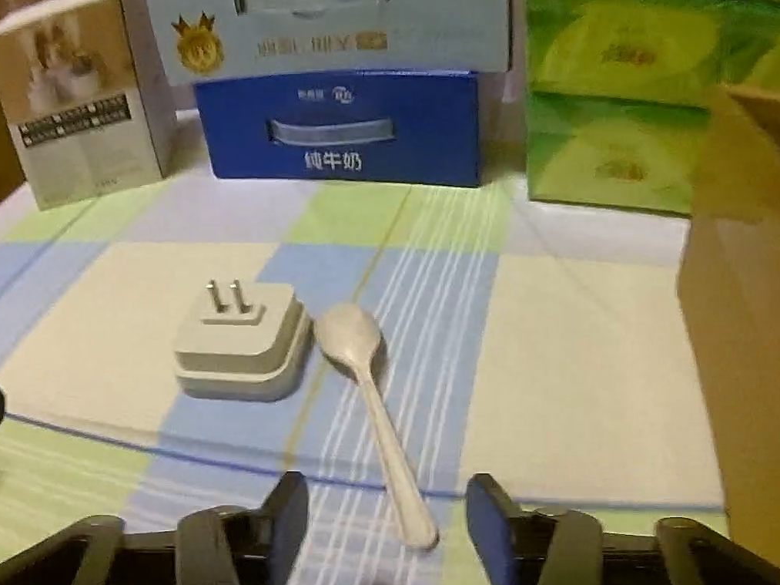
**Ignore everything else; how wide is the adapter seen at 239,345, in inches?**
2.6 inches

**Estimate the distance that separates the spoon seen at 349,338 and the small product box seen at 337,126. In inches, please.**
7.9 inches

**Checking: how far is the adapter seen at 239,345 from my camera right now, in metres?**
0.266 metres

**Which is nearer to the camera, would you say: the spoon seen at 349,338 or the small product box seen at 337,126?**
the spoon

